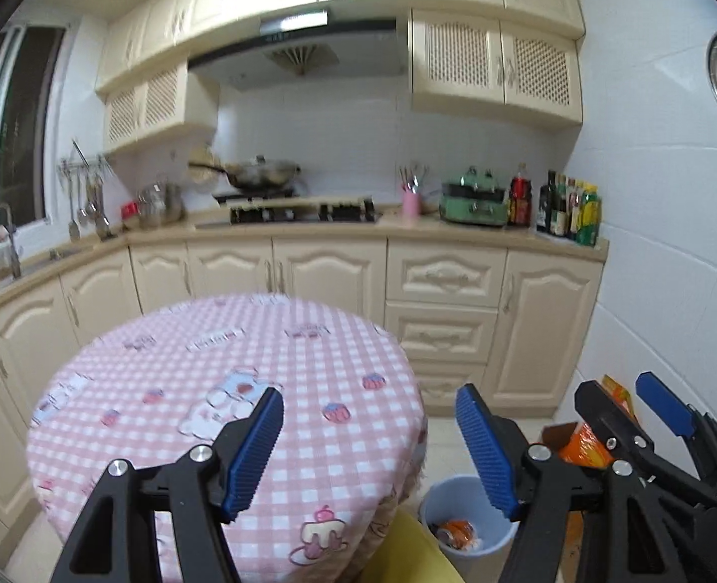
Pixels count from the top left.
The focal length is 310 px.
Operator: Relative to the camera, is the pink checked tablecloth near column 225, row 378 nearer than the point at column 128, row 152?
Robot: Yes.
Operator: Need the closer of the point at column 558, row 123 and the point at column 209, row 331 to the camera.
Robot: Going with the point at column 209, row 331.
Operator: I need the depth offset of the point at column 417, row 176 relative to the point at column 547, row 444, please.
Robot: Roughly 21.3 inches.
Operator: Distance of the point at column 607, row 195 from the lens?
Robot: Maybe 32.6 inches.
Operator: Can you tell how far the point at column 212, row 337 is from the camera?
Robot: Depth: 17.8 inches.
